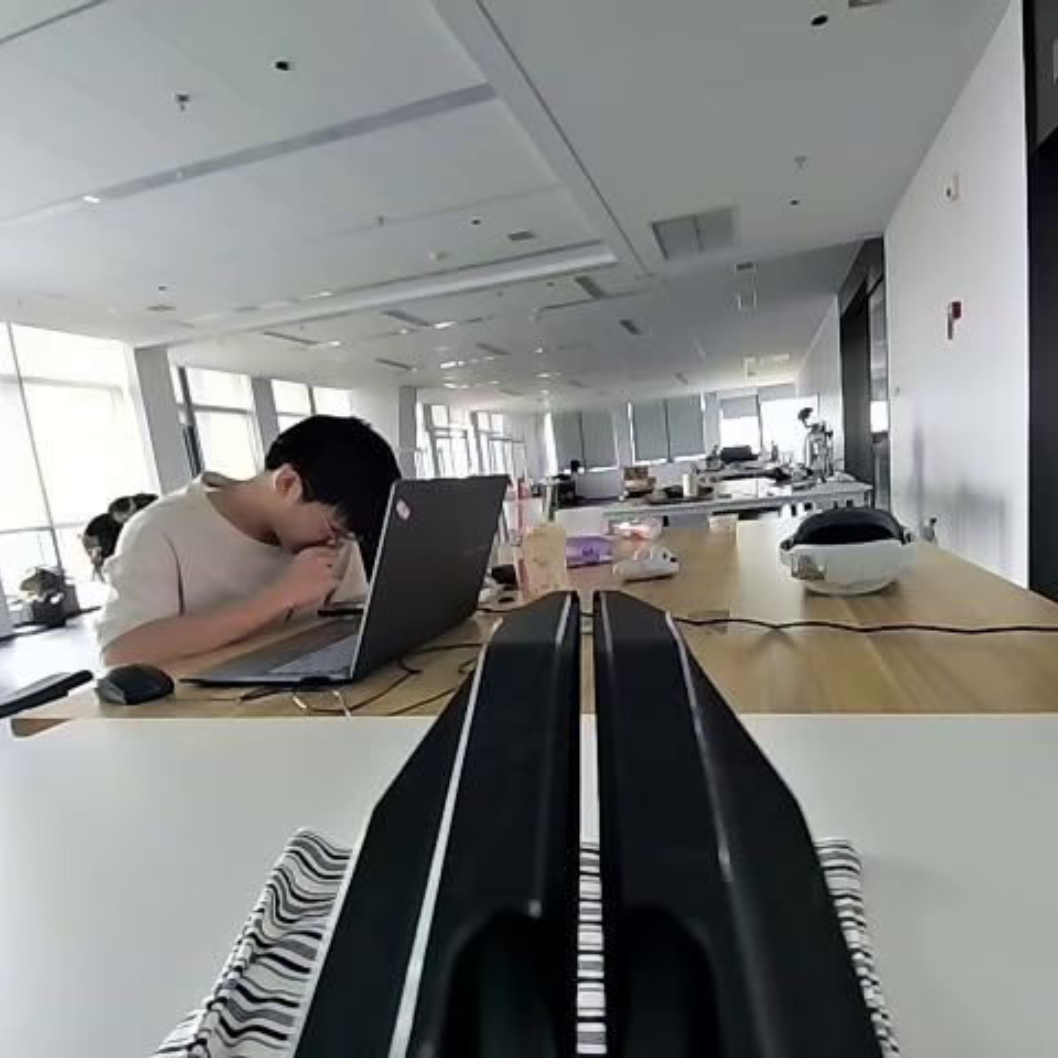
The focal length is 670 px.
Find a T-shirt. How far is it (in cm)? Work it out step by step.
Location: (181, 560)
Edges: (149, 508), (199, 608)
Size in the image = sqrt((199 - 149)^2 + (608 - 508)^2) = 112 px
Real size ≈ 16.4 cm
Depth = focal length * real size / size in the image = 670 * 16.4 / 112 = 98.1 cm
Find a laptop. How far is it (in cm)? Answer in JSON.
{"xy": [406, 618], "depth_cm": 80.3}
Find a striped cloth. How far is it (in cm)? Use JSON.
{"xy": [243, 1019], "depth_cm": 27.1}
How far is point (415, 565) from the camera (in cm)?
78.8
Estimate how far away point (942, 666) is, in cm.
63.6
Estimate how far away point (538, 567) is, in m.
1.094
